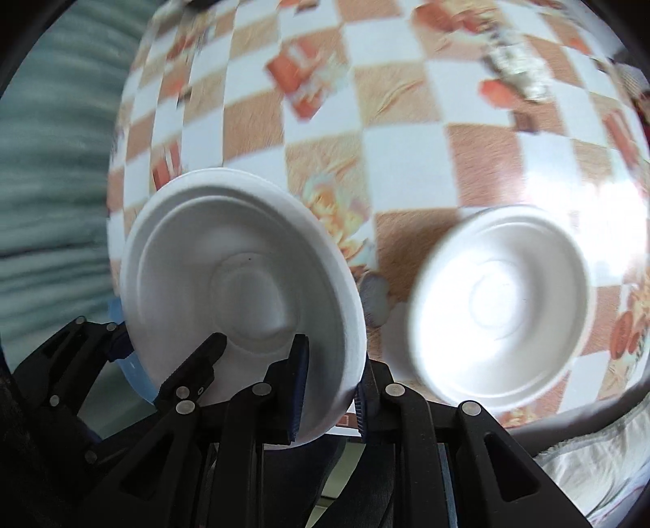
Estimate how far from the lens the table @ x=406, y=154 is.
130 millimetres.
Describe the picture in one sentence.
A black gripper holds a white bowl over a table with a checkered, food-themed pattern, with another white bowl to the right.
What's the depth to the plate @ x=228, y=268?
146 millimetres.
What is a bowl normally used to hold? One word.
Food
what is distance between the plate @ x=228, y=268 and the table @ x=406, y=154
128 millimetres.
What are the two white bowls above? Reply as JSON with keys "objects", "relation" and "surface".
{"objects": "two white bowls", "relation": "above", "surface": "checkered table"}
